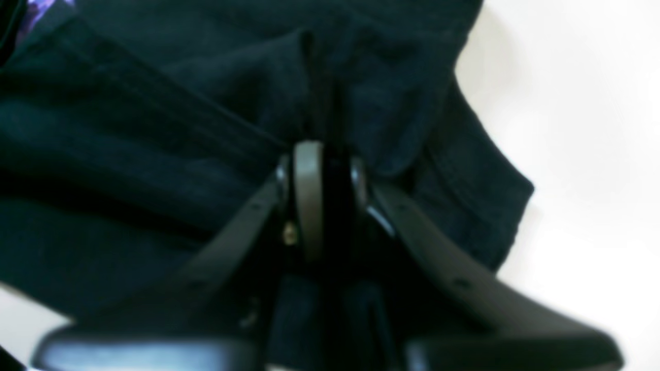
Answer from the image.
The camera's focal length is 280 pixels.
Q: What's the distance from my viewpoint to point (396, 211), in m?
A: about 0.080 m
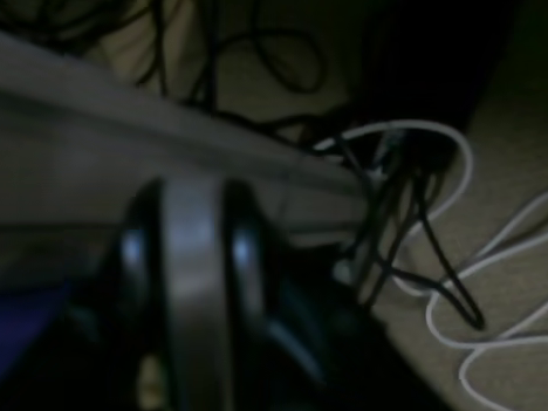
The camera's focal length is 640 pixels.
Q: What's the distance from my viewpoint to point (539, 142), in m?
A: about 0.707 m
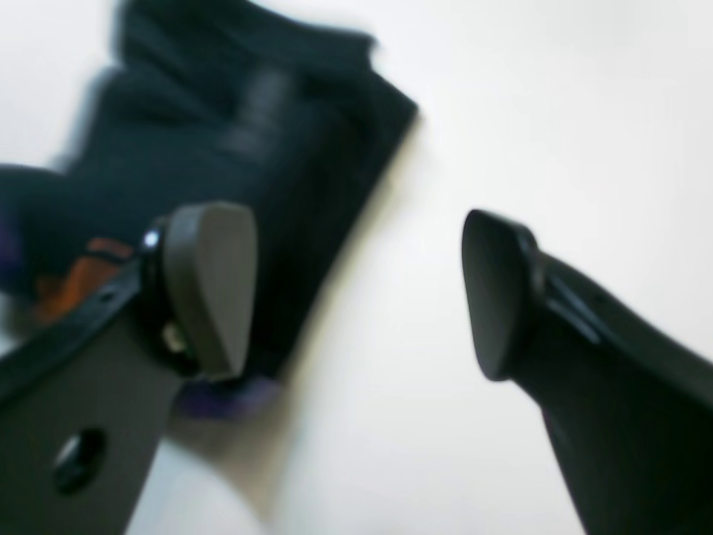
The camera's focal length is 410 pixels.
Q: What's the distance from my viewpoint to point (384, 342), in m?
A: about 0.207 m
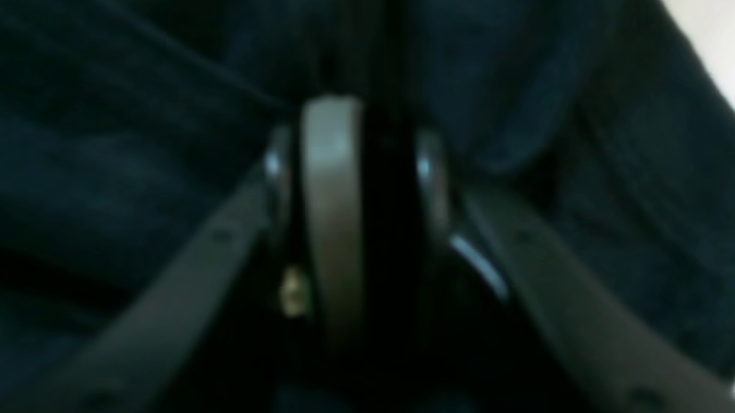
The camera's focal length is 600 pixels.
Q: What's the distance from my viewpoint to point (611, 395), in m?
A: about 0.056 m
